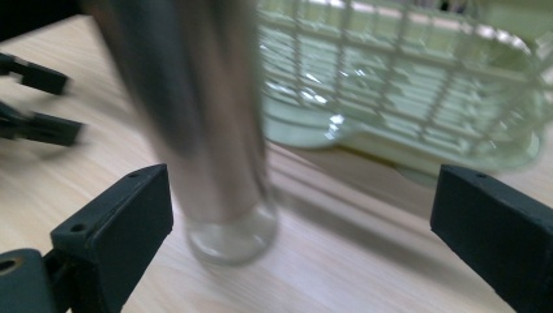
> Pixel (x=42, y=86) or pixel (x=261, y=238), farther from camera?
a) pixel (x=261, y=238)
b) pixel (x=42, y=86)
b
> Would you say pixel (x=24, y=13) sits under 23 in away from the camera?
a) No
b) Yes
a
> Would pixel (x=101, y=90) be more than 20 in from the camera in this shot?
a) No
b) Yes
a
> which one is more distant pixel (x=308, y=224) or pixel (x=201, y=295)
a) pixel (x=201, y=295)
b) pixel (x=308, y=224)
b
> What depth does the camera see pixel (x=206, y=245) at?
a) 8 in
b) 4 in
a
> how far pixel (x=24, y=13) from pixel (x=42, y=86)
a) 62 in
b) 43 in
b
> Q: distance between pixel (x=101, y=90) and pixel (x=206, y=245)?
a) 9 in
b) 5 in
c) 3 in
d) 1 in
a
